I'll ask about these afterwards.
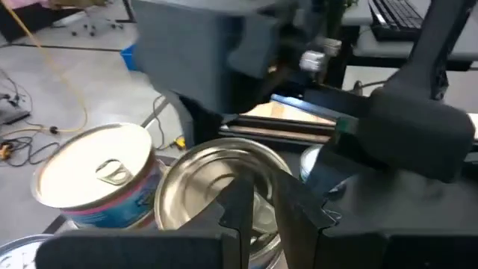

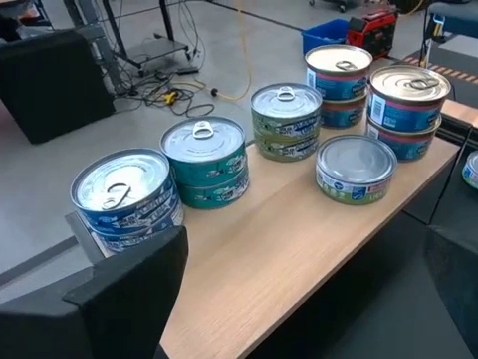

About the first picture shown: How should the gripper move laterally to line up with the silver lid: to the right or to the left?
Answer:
left
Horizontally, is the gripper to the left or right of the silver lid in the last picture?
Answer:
left
